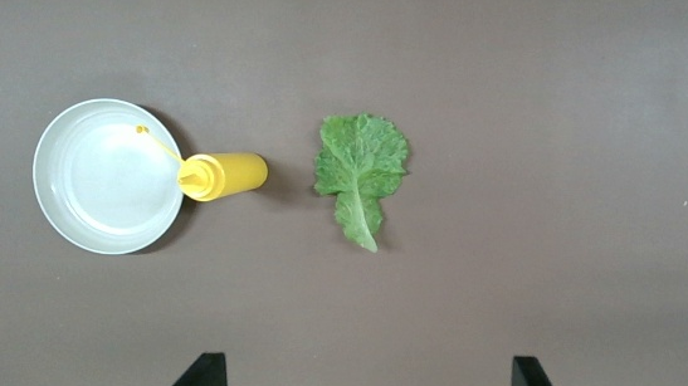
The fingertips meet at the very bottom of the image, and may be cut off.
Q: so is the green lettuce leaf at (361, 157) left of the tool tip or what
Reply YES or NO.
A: YES
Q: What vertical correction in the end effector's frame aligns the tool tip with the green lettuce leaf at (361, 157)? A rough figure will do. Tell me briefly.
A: It's 5 cm up in the gripper's frame.
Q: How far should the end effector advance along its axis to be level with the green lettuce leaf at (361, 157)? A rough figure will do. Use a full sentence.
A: Depth-wise, along the approach, the green lettuce leaf at (361, 157) lies in front of the fingers by 44 cm.
